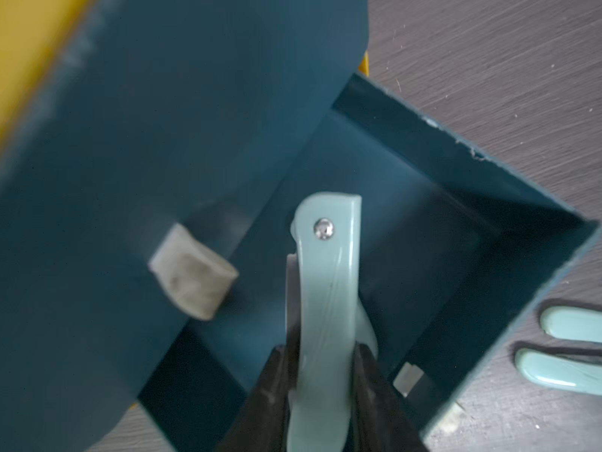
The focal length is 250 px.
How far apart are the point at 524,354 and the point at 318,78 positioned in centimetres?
24.2

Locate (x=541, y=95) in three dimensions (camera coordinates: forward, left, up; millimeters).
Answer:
(201, -207, 105)

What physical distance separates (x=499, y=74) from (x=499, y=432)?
27.9 cm

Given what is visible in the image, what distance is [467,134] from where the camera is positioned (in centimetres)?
21.6

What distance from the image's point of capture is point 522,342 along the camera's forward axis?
0.630 ft

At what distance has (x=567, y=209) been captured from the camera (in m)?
0.089

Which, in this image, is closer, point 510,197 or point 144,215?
point 144,215

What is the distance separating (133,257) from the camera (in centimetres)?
7.1

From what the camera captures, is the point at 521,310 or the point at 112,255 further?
the point at 521,310

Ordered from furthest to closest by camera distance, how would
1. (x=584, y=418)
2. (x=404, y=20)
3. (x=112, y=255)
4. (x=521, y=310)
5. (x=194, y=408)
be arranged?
(x=404, y=20)
(x=584, y=418)
(x=194, y=408)
(x=521, y=310)
(x=112, y=255)

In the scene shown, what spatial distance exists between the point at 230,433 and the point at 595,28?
358 millimetres

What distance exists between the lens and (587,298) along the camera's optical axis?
0.181 metres

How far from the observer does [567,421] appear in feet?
0.591

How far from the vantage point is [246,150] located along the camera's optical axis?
83mm

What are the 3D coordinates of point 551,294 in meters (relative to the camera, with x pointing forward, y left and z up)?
(0.189, -0.197, -0.051)

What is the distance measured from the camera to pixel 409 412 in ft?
0.359

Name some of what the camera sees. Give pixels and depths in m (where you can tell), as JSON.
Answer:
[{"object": "teal knife", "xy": [329, 281]}, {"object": "open blue drawer", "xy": [456, 164], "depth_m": 0.120}]

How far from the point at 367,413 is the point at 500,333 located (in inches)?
2.31
